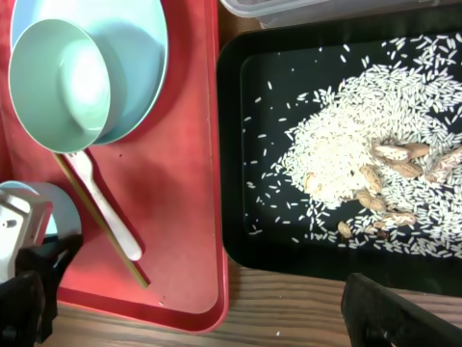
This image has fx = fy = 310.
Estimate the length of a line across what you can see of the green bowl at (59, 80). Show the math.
Actual size ≈ 11.9 cm
Edges: (46, 19), (72, 151)
Size in pixels = √((72 − 46)² + (151 − 19)²) = 135 px
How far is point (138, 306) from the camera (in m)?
0.365
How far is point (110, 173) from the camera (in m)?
0.340
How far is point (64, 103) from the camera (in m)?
0.335
